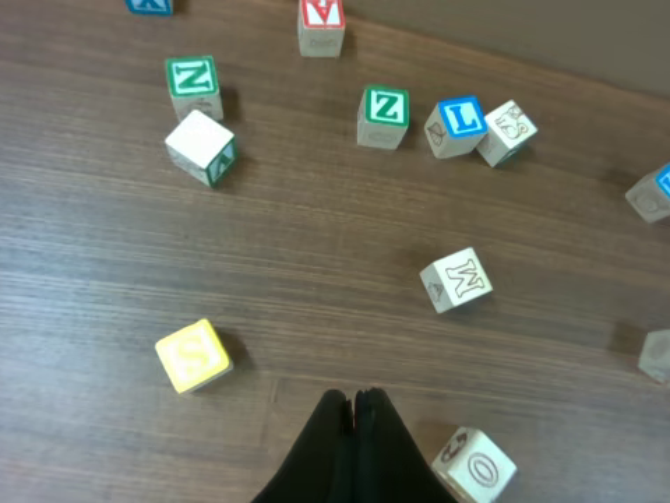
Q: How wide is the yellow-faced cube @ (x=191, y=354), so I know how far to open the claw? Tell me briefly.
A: Just about 3.1 cm.
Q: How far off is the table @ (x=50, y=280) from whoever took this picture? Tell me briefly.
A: 26.6 cm or so.
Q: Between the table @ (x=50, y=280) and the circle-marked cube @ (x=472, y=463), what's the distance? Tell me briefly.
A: Around 26.4 cm, point to point.
